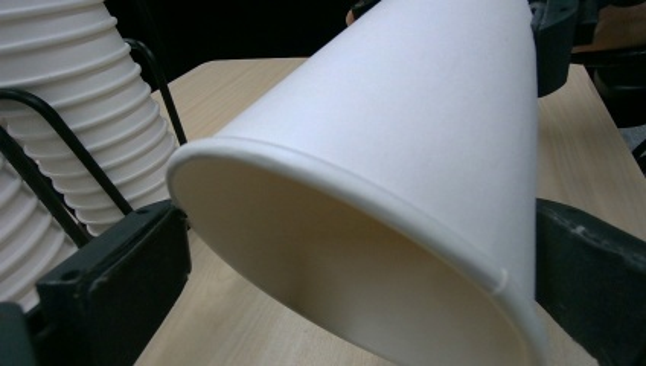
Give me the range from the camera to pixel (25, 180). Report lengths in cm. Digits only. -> 16.7
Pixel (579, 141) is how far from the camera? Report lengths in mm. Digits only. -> 278
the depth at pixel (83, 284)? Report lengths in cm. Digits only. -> 5.2
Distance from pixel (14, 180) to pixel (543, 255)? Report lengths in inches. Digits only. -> 8.7
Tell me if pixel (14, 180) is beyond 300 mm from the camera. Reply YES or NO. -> NO.
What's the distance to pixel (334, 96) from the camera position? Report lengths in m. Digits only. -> 0.056
